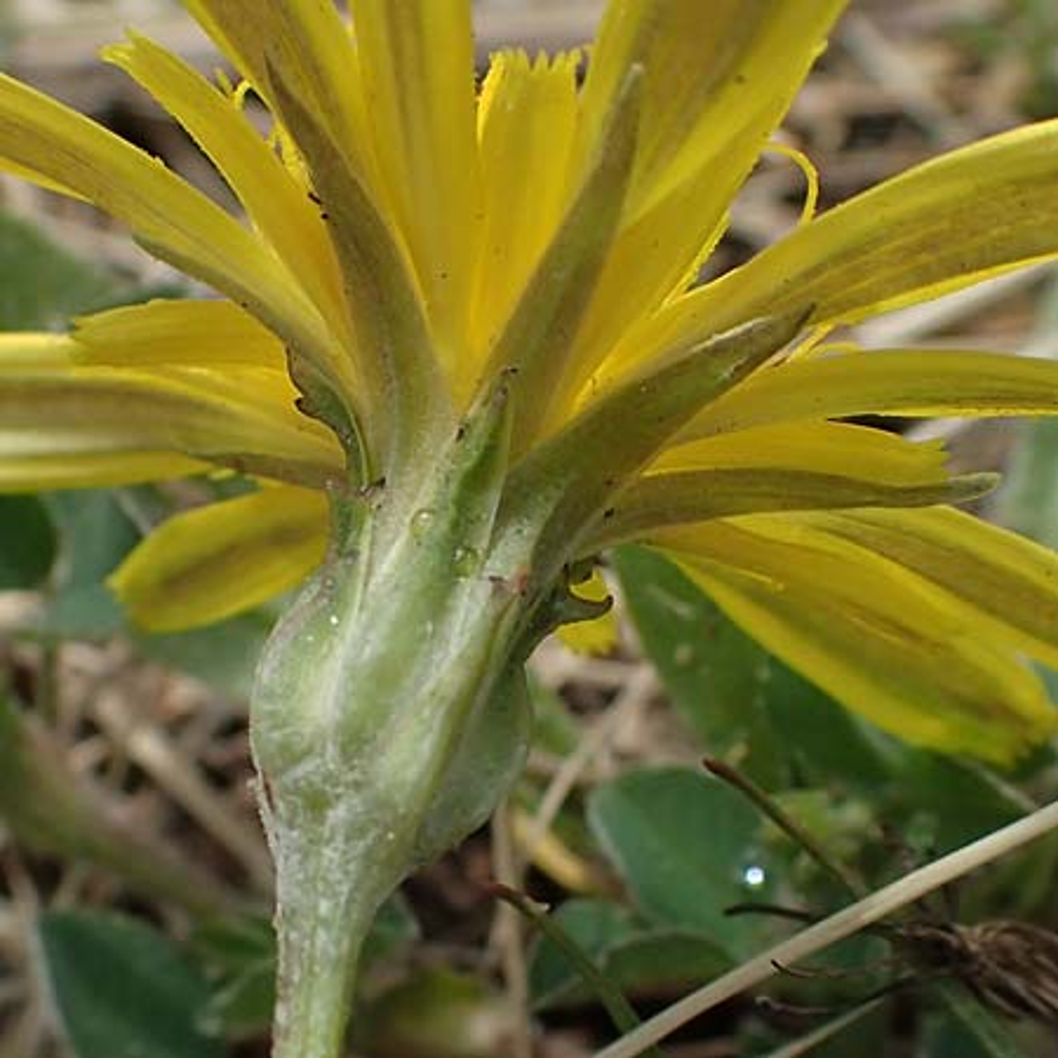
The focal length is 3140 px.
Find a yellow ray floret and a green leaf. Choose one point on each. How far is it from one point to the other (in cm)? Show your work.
Yellow ray floret: at (224, 556), depth ≈ 10.9 cm
Green leaf: at (741, 685), depth ≈ 11.8 cm
Gap in the image plane ≈ 1.9 cm
Depth gap = 11.8 - 10.9 = 0.9 cm
Total distance = sqrt(gap in the image plane^2 + depth gap^2) = sqrt(1.9^2 + 0.9^2) = 2.1 cm
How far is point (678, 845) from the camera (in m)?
0.116
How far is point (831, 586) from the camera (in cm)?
9.9
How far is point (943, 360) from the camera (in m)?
0.092
